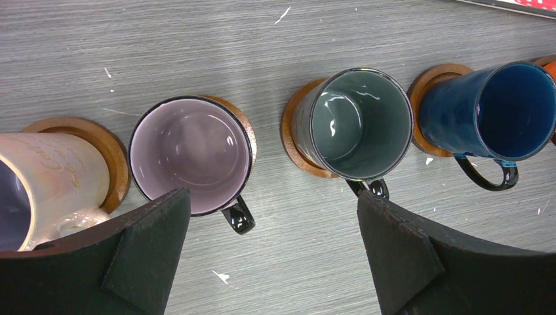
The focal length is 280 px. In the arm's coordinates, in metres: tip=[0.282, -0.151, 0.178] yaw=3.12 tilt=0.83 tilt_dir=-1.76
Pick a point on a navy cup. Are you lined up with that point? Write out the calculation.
Navy cup: pixel (487, 113)
Spot straight below the gripper: (248, 167)
Error right in the picture ~ 0.267 m
Error up in the picture ~ 0.060 m
Picture right, in the arm's axes = (cos(yaw), sin(yaw)) = (cos(3.12), sin(3.12)) = (-1.000, 0.022)
Picture up, in the arm's axes = (-sin(yaw), cos(yaw)) = (-0.022, -1.000)
Move = error right * picture right + error up * picture up = 0.267 * (-1.000, 0.022) + 0.060 * (-0.022, -1.000) = (-0.268, -0.054) m
Goal = tip + move = (0.282, -0.151) + (-0.268, -0.054) = (0.014, -0.205) m
Length of the move = sqrt((-0.268)**2 + (-0.054)**2) = 0.273 m
Lined up (within 0.02 m)? 0.273 >= 0.02, so no
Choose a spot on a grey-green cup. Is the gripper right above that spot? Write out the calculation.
Grey-green cup: pixel (352, 121)
Spot straight below the gripper: (248, 167)
Error right in the picture ~ 0.112 m
Error up in the picture ~ 0.050 m
Picture right, in the arm's axes = (cos(yaw), sin(yaw)) = (cos(3.12), sin(3.12)) = (-1.000, 0.022)
Picture up, in the arm's axes = (-sin(yaw), cos(yaw)) = (-0.022, -1.000)
Move = error right * picture right + error up * picture up = 0.112 * (-1.000, 0.022) + 0.050 * (-0.022, -1.000) = (-0.113, -0.048) m
Goal = tip + move = (0.282, -0.151) + (-0.113, -0.048) = (0.169, -0.199) m
Length of the move = sqrt((-0.113)**2 + (-0.048)**2) = 0.123 m
Lined up (within 0.02 m)? 0.123 >= 0.02, so no
